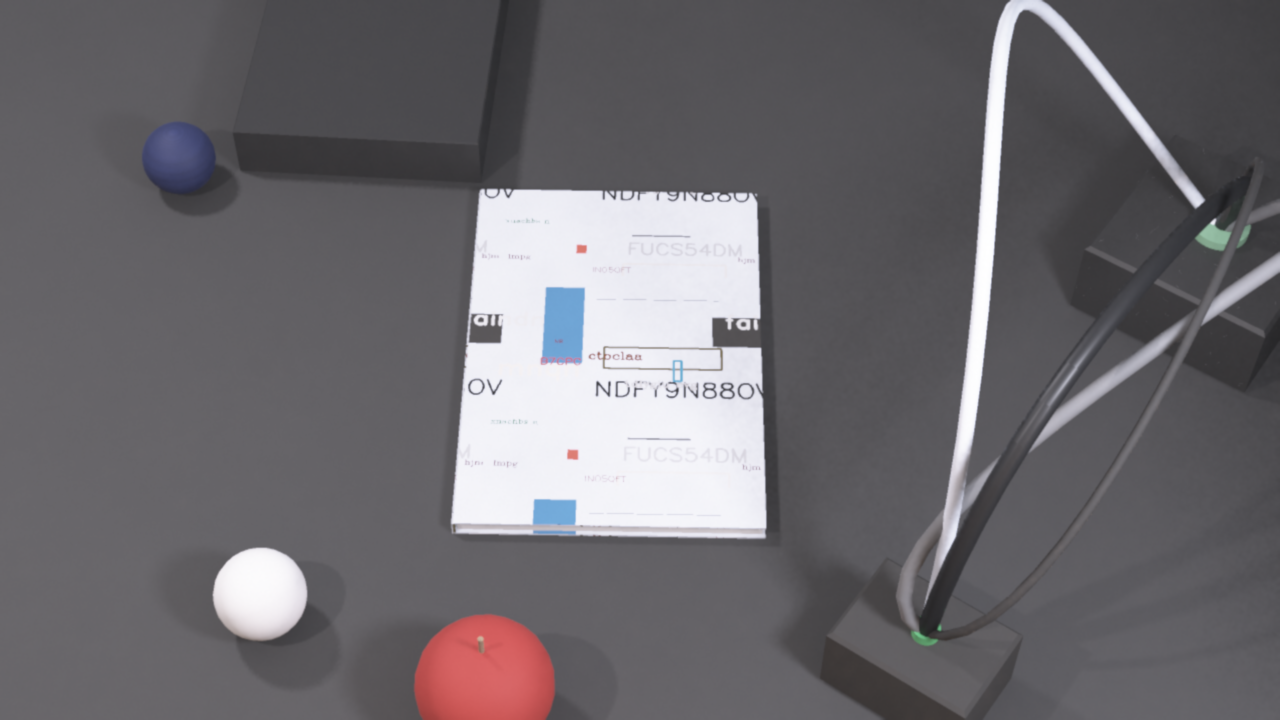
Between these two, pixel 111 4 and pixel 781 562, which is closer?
pixel 781 562

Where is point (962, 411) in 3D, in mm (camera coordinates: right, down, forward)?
(133, 21, 860)

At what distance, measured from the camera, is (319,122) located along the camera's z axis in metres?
1.15

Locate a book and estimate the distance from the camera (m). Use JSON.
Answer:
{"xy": [613, 367], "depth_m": 1.071}

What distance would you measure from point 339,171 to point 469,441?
0.21 metres

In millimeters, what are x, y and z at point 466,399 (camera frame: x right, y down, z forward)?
(-88, 20, 1057)

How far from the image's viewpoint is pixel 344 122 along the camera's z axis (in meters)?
1.15

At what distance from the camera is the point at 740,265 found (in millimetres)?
1116

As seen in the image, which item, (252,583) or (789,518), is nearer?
(252,583)

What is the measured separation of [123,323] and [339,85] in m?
0.18

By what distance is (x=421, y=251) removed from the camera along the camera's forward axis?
1132mm

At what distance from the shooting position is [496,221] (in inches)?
44.67

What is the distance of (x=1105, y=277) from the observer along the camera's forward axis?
1.08 meters

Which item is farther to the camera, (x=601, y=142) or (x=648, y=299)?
(x=601, y=142)

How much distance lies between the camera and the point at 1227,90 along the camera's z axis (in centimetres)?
121.8

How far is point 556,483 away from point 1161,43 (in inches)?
19.03

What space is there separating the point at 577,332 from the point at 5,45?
1.346ft

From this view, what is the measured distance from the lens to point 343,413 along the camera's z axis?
1.06 m
